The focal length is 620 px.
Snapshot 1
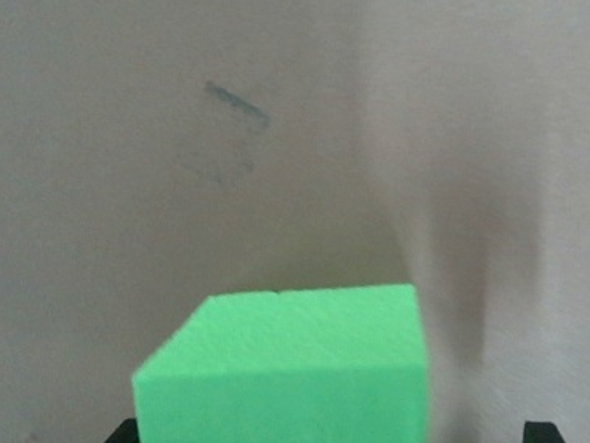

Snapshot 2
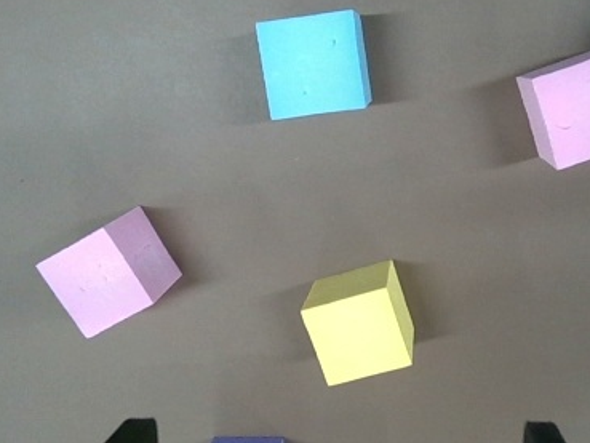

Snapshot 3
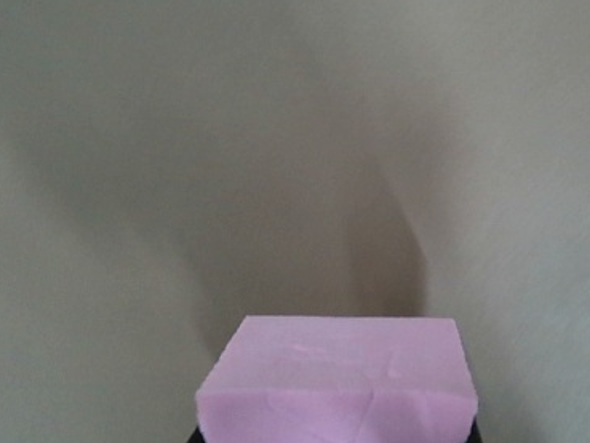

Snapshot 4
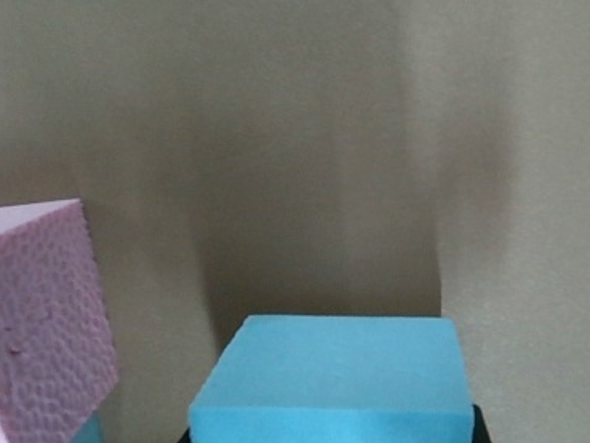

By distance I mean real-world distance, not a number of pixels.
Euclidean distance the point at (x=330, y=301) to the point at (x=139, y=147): 7.2 centimetres
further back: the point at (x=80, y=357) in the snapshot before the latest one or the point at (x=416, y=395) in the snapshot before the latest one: The point at (x=80, y=357) in the snapshot before the latest one
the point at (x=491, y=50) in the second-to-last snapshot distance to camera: 17.9 centimetres
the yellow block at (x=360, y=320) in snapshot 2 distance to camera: 41.9 centimetres
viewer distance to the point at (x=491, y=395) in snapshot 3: 20.8 centimetres
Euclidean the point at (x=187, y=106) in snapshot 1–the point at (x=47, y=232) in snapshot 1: 5.5 centimetres
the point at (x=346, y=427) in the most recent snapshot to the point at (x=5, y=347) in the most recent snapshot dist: 8.3 centimetres
